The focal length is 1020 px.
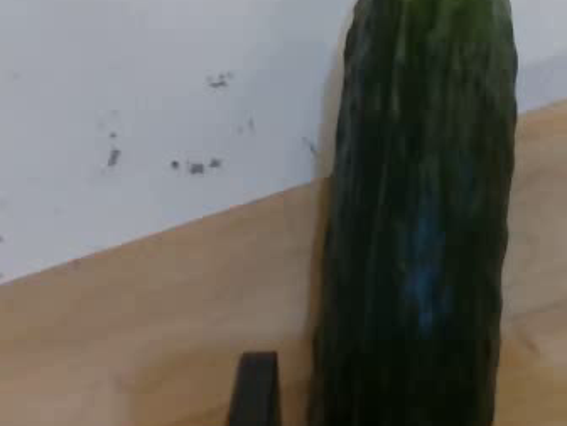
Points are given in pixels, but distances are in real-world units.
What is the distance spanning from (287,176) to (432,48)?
2.60 inches

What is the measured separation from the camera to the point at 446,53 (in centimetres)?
22.5

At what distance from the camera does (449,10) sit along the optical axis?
0.750 ft

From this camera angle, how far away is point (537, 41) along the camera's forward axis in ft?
0.898

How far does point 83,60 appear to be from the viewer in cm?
29.3

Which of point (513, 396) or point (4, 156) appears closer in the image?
point (513, 396)

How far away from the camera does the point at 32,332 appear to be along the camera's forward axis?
0.867 feet

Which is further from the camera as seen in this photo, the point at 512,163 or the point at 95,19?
the point at 95,19

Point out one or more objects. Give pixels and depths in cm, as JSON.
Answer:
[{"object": "long dark green cucumber", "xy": [421, 222], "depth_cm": 21.7}]

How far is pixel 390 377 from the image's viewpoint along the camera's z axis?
8.33 inches

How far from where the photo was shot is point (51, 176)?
28.7 cm

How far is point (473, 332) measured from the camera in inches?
8.44

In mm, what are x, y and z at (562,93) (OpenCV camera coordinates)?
(74, -32, 269)

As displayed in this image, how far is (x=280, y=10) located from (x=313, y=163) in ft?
0.149

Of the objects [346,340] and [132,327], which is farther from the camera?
[132,327]

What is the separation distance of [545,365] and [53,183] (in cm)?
14.1

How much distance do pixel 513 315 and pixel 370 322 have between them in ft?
0.158

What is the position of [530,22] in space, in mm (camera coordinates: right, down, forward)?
(67, -52, 275)
